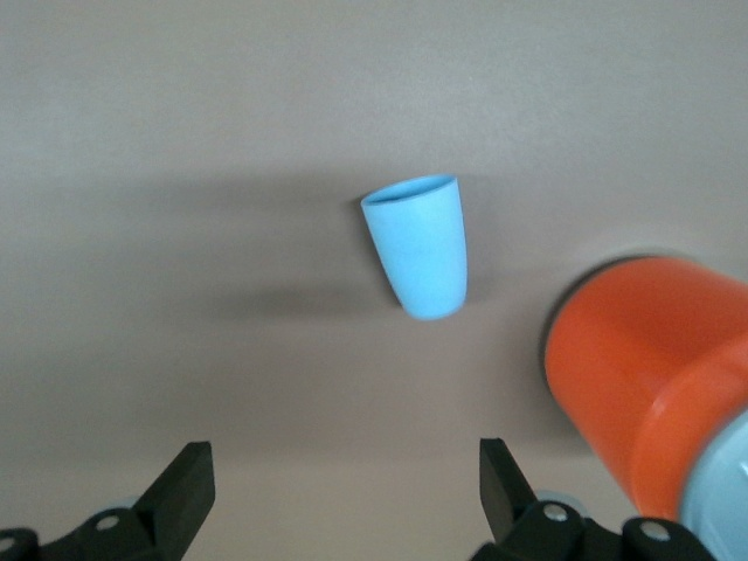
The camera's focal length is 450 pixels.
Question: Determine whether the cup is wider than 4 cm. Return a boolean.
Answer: True

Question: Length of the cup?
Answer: It's 11.9 cm long.

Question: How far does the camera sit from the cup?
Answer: 34.2 cm.

